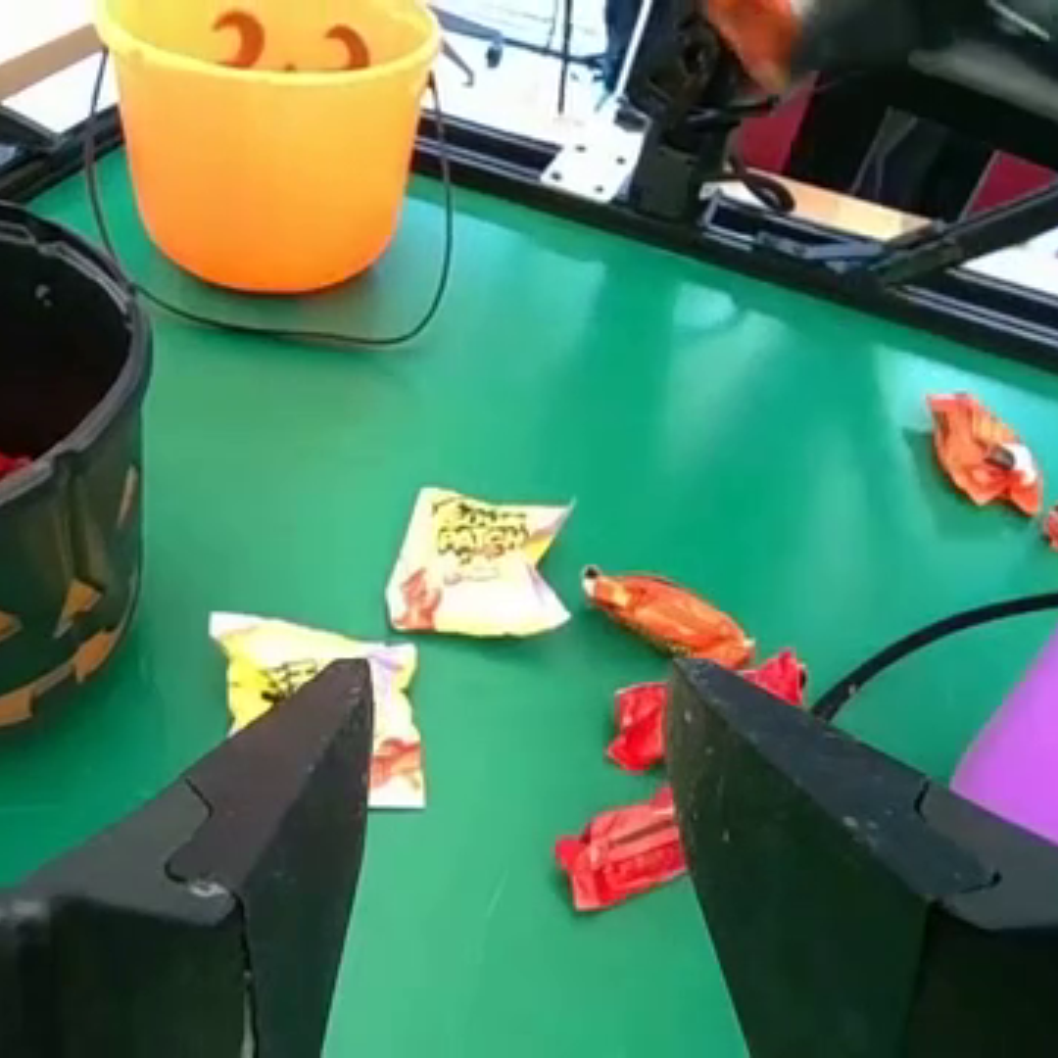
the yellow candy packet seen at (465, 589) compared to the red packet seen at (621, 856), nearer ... the red packet
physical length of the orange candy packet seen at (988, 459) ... 0.078 metres
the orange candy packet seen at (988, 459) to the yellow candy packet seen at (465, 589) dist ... 0.303 metres
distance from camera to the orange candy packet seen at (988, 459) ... 0.490 metres
